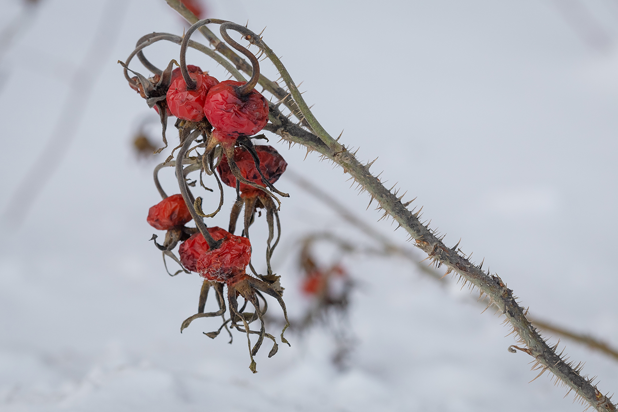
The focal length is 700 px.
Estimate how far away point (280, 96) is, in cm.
19.9
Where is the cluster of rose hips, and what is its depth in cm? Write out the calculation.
Position in the image: (236, 168)
Endpoints: (190, 29), (254, 370)
Apparent size = √((254 - 190)² + (370 - 29)²) = 347 px
Real size ≈ 9.5 cm
Distance = focal length × real size / apparent size = 700 × 9.5 / 347 = 19.2 cm
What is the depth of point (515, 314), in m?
0.204
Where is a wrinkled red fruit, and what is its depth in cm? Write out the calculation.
Position in the image: (250, 169)
Endpoints: (219, 174), (285, 160)
Apparent size = √((285 - 219)² + (174 - 160)²) = 67 px
Real size ≈ 1.9 cm
Distance = focal length × real size / apparent size = 700 × 1.9 / 67 = 19.9 cm
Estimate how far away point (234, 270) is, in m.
0.192
